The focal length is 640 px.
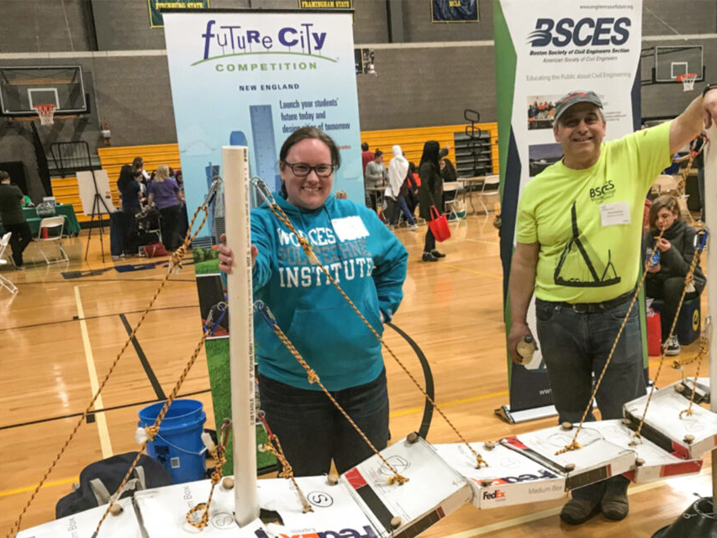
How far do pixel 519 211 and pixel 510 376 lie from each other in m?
1.55

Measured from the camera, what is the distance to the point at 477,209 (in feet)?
49.5

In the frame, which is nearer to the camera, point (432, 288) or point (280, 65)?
point (280, 65)

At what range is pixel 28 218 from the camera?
1289 cm

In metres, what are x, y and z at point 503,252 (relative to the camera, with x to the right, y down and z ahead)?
(0.82, -0.09, 3.62)

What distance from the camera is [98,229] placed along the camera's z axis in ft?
53.3

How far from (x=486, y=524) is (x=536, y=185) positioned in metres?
1.44

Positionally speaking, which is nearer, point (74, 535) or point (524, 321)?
point (74, 535)

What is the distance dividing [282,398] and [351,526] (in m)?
0.71

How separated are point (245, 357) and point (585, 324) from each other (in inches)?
54.6

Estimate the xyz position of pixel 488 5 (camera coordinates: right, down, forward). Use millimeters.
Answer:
(3658, -7394, 17963)

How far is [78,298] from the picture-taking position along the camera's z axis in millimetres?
8166

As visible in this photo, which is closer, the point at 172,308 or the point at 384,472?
the point at 384,472

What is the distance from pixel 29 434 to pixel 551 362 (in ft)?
10.8

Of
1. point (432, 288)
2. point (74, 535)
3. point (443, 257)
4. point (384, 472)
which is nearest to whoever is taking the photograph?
point (74, 535)

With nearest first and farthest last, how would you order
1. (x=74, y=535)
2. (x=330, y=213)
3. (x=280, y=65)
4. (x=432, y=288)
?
(x=74, y=535) → (x=330, y=213) → (x=280, y=65) → (x=432, y=288)

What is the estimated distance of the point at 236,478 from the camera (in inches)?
52.3

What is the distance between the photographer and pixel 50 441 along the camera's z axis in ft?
12.9

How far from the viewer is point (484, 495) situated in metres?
1.49

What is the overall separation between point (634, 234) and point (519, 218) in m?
0.39

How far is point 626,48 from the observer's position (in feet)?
11.1

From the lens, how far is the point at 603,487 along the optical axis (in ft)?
8.71

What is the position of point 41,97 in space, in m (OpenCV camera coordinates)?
(-7.40, -4.02, 15.22)
